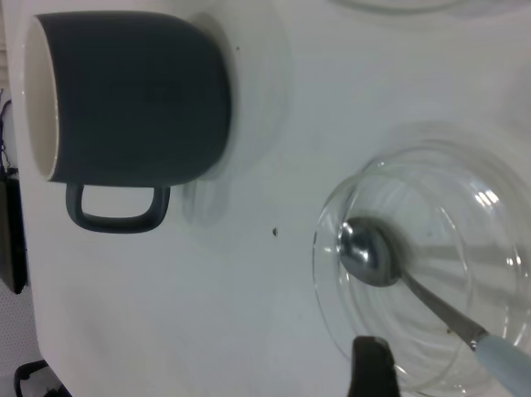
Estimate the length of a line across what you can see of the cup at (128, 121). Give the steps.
Physical span ≈ 11.0 cm
Endpoints: (28, 124), (229, 119)
Span in the image = √((229 - 28)² + (124 - 119)²) = 201 px
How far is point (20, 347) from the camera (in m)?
2.67
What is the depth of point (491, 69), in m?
0.17
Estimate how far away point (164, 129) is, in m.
0.27
